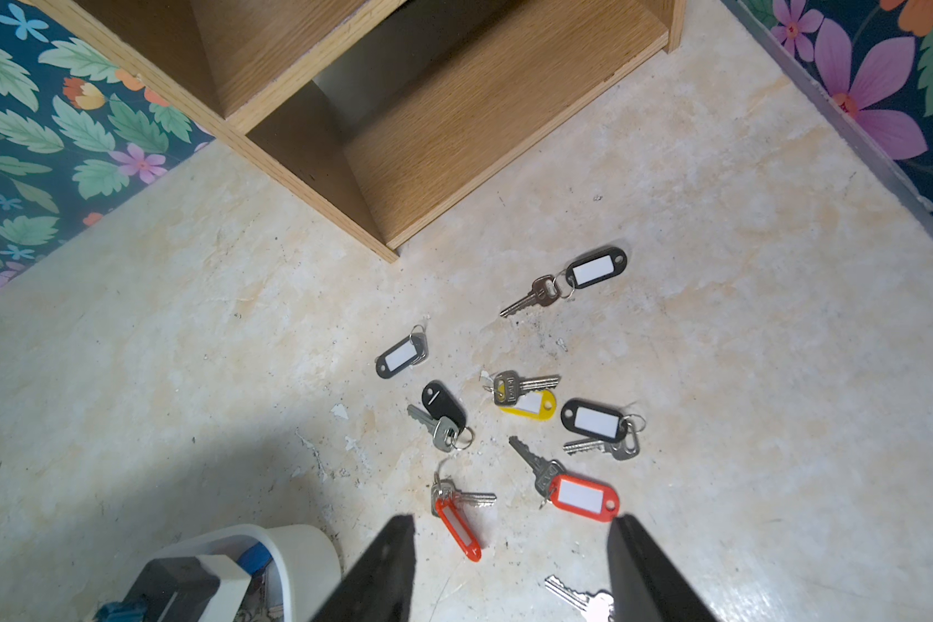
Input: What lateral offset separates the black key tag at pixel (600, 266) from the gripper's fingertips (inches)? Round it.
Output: Probably 3 inches right.
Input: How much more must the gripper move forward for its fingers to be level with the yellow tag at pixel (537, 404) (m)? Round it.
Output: 0.17 metres along the approach axis.
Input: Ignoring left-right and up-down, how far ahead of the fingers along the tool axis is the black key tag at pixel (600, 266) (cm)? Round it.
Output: The black key tag at pixel (600, 266): 22 centimetres.
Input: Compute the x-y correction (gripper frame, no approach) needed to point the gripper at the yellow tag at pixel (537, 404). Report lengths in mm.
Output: It's 30 millimetres right and 91 millimetres down in the gripper's frame.
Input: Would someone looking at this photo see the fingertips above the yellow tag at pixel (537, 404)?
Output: No.
